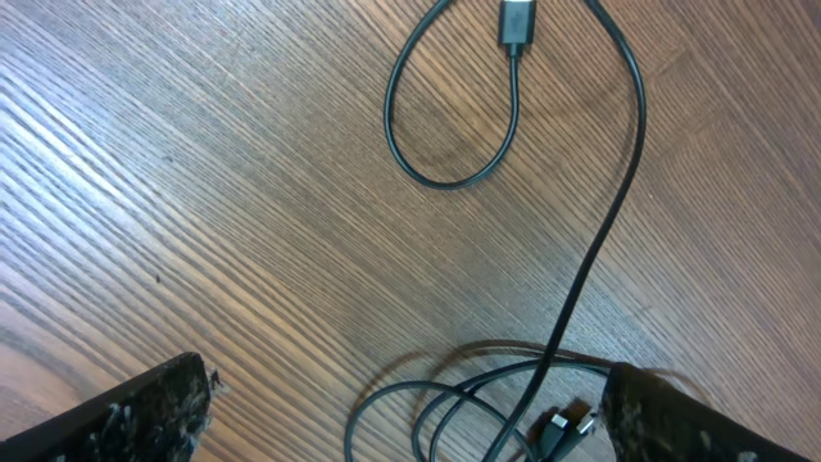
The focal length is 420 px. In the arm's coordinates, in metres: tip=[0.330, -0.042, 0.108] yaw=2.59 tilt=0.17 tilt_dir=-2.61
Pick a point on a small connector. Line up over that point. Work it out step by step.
Small connector: at (515, 18)
Where the gripper would land: (390, 226)
Gap right in the picture: about 0.055 m
Gap up in the picture: about 0.095 m
Picture right, in the arm's axes = (cos(yaw), sin(yaw)) = (cos(2.59), sin(2.59)) = (-0.852, 0.524)
Picture up, in the arm's axes = (-sin(yaw), cos(yaw)) = (-0.524, -0.852)
Move = gap right * picture right + gap up * picture up = 0.055 * (-0.852, 0.524) + 0.095 * (-0.524, -0.852) = (-0.097, -0.052) m
Goal = tip + move = (0.330, -0.042) + (-0.097, -0.052) = (0.233, -0.094) m
Distance to move = sqrt((-0.097)^2 + (-0.052)^2) = 0.110 m
Lined up to begin with (within 0.02 m)? 0.110 >= 0.02, so no
